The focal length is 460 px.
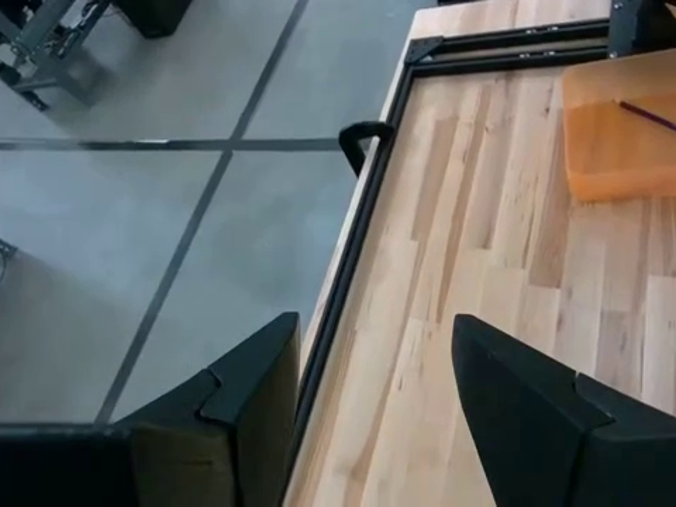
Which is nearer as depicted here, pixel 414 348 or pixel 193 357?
pixel 414 348

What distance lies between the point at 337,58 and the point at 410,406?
2247mm

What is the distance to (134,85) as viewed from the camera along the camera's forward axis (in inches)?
125.08

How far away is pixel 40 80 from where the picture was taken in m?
3.232

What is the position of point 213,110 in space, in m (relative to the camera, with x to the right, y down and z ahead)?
(-0.722, -0.828, 2.653)

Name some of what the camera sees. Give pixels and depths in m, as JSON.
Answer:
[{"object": "black frame rail", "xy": [345, 269], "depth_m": 0.671}]

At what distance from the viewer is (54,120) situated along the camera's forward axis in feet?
11.063

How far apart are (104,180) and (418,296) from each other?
263.7cm

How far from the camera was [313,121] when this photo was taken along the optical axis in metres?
2.241

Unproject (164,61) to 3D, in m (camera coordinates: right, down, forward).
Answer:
(-1.209, -1.336, 3.177)

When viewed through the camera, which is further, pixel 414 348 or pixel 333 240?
pixel 333 240

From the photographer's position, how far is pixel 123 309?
2127 mm

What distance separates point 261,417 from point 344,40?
2.689 m

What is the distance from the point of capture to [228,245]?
205.7 centimetres

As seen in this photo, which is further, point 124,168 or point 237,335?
point 124,168

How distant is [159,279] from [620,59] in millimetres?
1982

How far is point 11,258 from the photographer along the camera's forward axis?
2.696 metres

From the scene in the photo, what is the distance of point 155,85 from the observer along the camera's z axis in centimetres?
305.5
